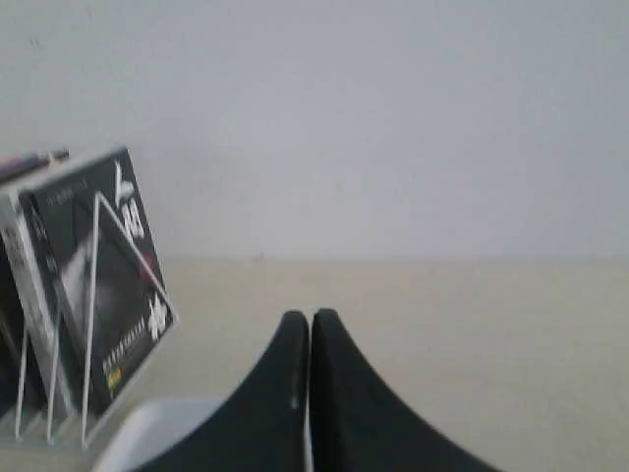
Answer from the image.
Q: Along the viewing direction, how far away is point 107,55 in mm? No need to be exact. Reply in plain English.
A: Looks like 651 millimeters.
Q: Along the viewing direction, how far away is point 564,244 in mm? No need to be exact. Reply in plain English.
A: Looks like 640 millimeters.
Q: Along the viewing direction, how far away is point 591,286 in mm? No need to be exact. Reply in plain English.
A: Looks like 626 millimeters.
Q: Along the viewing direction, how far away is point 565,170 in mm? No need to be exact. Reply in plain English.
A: Looks like 606 millimeters.
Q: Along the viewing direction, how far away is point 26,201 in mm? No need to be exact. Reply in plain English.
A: Looks like 375 millimeters.
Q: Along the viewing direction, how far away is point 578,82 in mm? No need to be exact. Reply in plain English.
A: Looks like 567 millimeters.
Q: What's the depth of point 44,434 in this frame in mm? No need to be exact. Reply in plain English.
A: 429 millimeters from the camera.
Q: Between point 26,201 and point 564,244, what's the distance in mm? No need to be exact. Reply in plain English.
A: Close to 612 millimeters.
